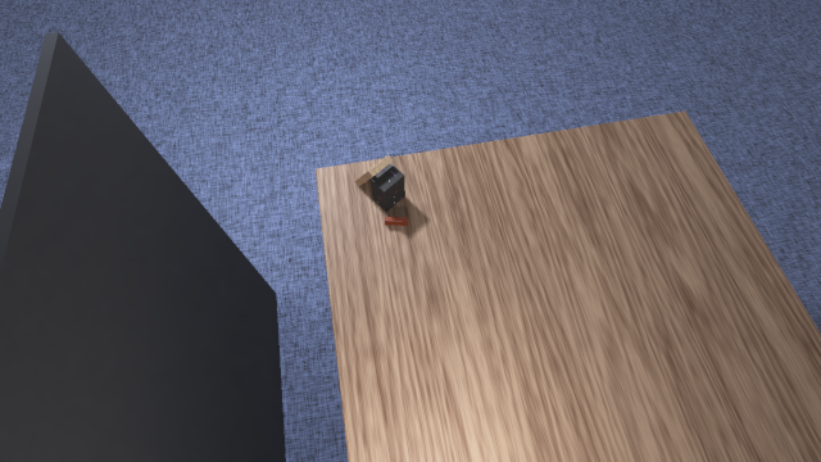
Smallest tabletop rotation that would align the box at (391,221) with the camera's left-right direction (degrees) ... 2
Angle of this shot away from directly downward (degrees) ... 27
